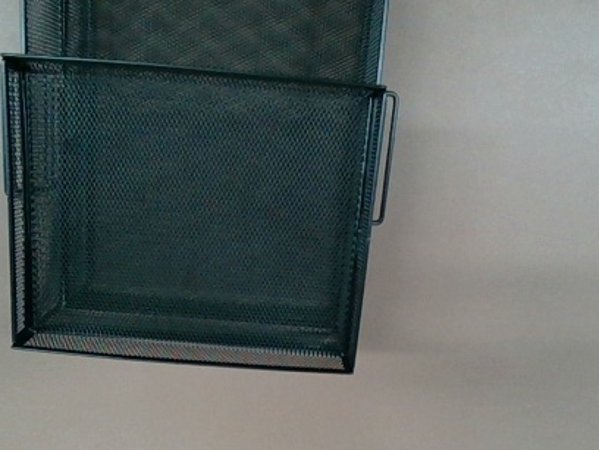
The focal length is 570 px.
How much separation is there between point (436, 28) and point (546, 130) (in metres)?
0.136

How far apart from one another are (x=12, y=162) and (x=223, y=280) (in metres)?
0.214

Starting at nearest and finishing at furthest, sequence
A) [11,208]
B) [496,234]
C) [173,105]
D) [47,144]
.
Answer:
[11,208], [47,144], [173,105], [496,234]

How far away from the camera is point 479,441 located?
0.573 metres

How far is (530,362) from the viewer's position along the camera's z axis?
0.562 m

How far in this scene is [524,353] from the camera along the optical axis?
56.0 cm

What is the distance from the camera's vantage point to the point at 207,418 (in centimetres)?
56.1

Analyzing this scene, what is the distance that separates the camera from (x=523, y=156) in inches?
20.96

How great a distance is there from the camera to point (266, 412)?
561 millimetres

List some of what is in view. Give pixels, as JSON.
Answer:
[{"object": "black mesh two-tier tray", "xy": [194, 138]}]

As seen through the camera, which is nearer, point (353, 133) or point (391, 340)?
point (353, 133)

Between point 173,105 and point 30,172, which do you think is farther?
point 173,105

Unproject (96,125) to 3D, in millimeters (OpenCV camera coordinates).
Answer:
(-172, -83, 483)

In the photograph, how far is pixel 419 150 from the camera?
0.529 metres

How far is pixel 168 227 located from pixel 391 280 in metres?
0.216

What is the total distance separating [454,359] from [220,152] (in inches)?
11.90

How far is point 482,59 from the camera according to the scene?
1.703ft

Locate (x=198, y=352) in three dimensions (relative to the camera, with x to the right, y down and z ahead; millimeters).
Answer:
(-72, 91, 400)
